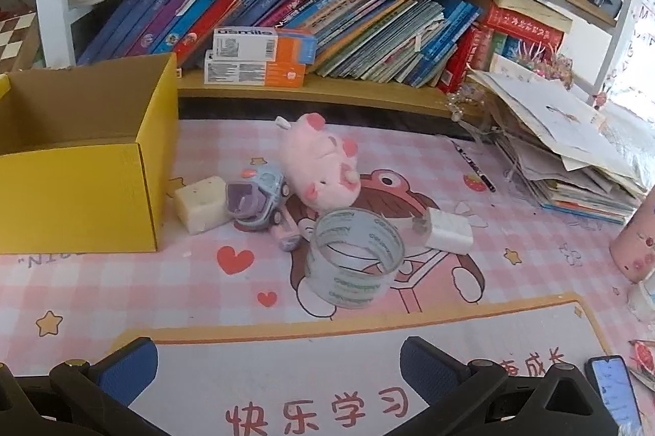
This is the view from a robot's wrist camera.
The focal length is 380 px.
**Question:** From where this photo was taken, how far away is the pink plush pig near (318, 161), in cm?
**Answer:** 36.5 cm

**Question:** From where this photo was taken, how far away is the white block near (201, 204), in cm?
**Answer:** 34.8 cm

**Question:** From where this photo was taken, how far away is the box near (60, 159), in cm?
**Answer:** 24.8 cm

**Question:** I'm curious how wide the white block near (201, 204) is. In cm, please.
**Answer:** 5.0 cm

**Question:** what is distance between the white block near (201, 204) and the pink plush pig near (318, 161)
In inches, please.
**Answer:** 4.8 in

